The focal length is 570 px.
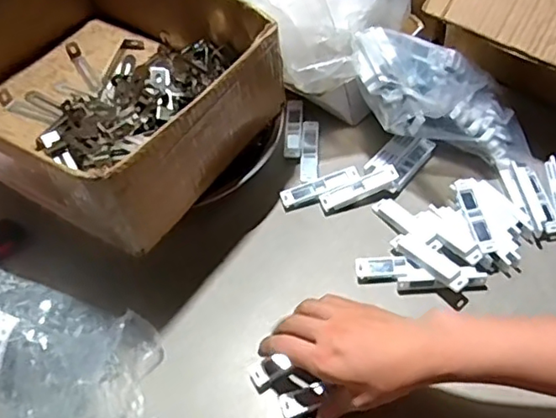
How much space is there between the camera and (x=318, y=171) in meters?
0.681

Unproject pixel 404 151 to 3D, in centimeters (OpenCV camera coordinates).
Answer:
(15.3, -6.9, 67.0)

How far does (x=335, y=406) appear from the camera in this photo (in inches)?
20.75

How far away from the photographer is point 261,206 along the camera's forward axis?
716 millimetres

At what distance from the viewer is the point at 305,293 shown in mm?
609

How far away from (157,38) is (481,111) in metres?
0.407

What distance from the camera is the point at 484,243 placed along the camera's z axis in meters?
0.579

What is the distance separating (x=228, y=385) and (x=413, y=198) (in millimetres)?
280

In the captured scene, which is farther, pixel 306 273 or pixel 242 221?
pixel 242 221

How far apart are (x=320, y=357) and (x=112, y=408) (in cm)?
20.5

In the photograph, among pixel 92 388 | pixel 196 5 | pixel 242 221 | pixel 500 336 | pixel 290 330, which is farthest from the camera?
pixel 242 221

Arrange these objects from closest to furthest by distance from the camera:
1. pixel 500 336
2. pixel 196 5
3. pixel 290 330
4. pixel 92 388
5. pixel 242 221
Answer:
pixel 500 336
pixel 290 330
pixel 92 388
pixel 196 5
pixel 242 221

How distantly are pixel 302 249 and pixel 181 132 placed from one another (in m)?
0.202

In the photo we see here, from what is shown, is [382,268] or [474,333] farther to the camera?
[382,268]

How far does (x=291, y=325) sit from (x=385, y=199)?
8.14 inches

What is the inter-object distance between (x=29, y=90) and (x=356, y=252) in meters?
0.413

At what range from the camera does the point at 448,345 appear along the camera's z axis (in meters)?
0.439

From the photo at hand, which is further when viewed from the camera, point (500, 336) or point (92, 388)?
point (92, 388)

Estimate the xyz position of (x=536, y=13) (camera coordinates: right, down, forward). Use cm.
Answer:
(28.3, -21.5, 57.6)

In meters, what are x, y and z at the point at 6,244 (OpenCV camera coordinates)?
(-0.281, 0.035, 0.655)

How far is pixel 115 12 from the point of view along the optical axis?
723 mm

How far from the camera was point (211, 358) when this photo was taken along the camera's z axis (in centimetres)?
57.5

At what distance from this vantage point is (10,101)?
67.4cm
